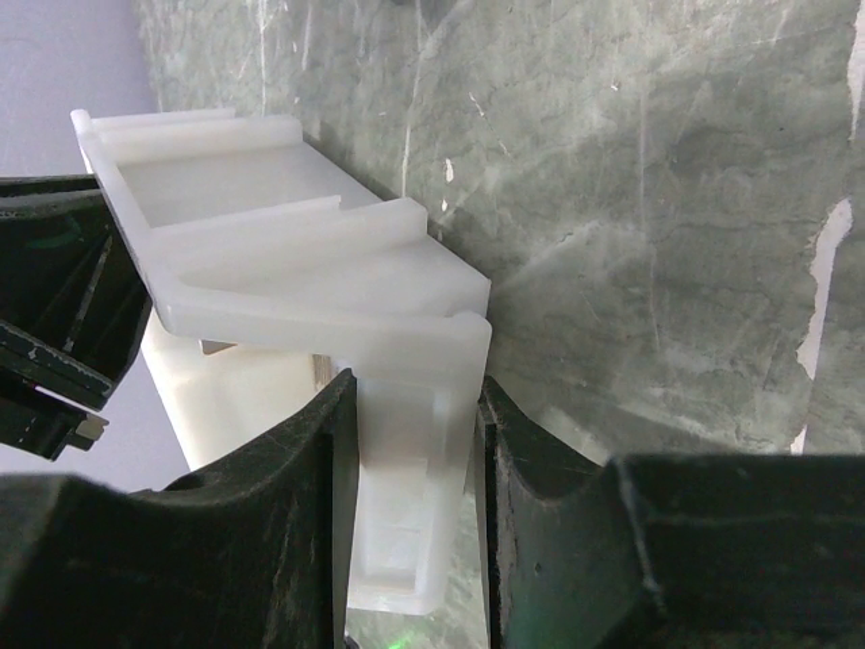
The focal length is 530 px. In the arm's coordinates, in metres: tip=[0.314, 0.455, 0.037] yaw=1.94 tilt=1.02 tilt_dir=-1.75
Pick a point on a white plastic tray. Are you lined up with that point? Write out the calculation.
White plastic tray: at (265, 253)
Going straight down, the gripper lands at: (500, 355)
Offset right in the image ≈ -0.021 m
Offset up in the image ≈ 0.038 m
Image right, in the arm's axes = (cos(yaw), sin(yaw)) = (cos(1.94), sin(1.94)) = (-0.361, 0.933)
Image up, in the arm's axes = (-sin(yaw), cos(yaw)) = (-0.933, -0.361)
Move = offset right × image right + offset up × image up = -0.021 × (-0.361, 0.933) + 0.038 × (-0.933, -0.361) = (-0.028, -0.033) m
New position = tip + move = (0.314, 0.455) + (-0.028, -0.033) = (0.286, 0.422) m
Distance to move = √((-0.028)² + (-0.033)²) = 0.043 m
Lined up (within 0.02 m)? 0.043 ≥ 0.02, so no
